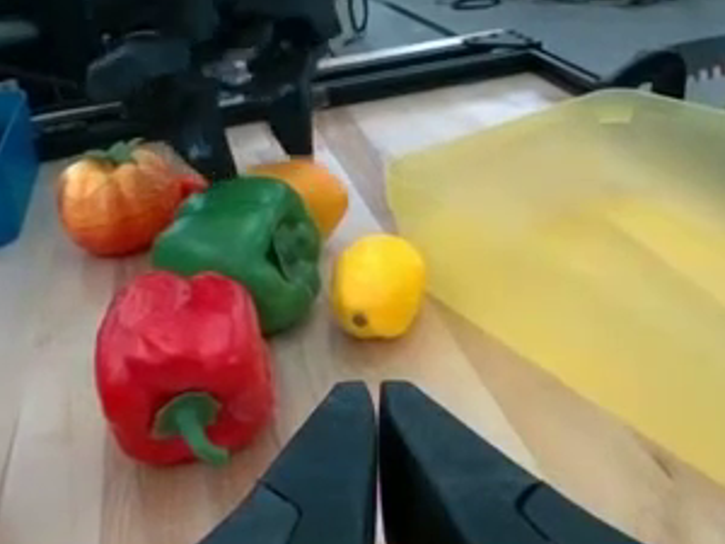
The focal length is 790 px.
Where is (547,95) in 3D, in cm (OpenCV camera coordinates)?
(16.4, -15.8, 72.1)

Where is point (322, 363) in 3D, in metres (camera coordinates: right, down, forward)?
(-0.020, 0.046, 0.390)

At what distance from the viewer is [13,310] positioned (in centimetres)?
46.6

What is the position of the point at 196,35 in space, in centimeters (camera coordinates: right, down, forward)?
(-9.0, -12.7, 41.8)

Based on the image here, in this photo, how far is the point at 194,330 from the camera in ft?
1.01

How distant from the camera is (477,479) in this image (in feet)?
0.25

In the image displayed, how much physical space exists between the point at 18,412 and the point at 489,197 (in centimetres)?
29.2

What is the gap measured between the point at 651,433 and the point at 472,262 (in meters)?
0.11

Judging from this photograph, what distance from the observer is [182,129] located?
1.442ft

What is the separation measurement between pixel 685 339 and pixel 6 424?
0.994 feet

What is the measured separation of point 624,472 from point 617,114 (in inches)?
10.57

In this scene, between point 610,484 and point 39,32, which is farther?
point 39,32

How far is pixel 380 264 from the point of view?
386 millimetres

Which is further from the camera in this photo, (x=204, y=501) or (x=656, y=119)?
(x=656, y=119)

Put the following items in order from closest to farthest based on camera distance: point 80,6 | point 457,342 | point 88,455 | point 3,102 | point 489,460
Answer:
point 489,460
point 88,455
point 457,342
point 3,102
point 80,6

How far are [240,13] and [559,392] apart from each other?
0.27 m

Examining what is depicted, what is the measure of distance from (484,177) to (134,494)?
0.893ft

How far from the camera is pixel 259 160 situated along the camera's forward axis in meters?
0.66

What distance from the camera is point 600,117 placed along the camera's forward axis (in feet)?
1.65

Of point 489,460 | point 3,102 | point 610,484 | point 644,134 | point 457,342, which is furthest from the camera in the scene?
point 3,102

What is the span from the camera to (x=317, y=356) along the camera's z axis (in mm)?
397

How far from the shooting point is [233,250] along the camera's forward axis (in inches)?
14.84

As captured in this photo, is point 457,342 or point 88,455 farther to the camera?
point 457,342
